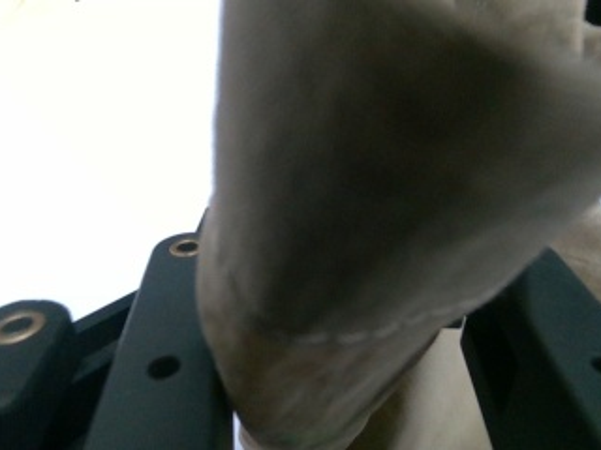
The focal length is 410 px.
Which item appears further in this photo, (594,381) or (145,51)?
(145,51)

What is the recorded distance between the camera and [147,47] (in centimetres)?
29.1

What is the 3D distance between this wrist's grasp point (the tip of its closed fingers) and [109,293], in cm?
13.9

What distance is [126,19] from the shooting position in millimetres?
302

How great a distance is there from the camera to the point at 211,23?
32.0cm

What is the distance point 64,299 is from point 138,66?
0.17 metres

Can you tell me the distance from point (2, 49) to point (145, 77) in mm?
89

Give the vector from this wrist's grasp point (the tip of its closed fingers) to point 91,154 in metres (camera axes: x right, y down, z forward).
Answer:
(-0.127, -0.036, 0.129)

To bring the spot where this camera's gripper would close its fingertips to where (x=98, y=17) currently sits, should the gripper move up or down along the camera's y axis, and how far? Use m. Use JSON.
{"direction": "up", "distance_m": 0.146}

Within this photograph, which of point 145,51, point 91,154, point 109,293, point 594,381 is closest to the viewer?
point 594,381

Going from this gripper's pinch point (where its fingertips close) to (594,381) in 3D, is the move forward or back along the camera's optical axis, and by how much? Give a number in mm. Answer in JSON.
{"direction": "back", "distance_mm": 55}

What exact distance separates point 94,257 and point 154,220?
0.04 m

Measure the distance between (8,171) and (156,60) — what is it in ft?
0.40

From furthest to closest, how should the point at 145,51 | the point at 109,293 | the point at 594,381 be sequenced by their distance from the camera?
the point at 145,51 > the point at 109,293 > the point at 594,381

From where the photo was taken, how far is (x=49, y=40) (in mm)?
274

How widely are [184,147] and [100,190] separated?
0.06 metres

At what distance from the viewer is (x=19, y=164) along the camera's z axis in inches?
8.84

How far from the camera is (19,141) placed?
0.23 meters

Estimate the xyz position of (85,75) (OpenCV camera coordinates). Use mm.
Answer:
(-140, -97, 266)

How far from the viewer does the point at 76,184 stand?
225 mm

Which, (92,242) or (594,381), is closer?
(594,381)

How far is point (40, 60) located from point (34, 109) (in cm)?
4.3

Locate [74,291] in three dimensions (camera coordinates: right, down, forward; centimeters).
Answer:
(-10.9, 3.2, 19.6)

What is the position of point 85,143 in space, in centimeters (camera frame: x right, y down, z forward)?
(-12.6, -4.8, 24.0)

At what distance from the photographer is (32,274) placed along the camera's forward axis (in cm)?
19.6

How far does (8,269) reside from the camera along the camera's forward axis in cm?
19.5
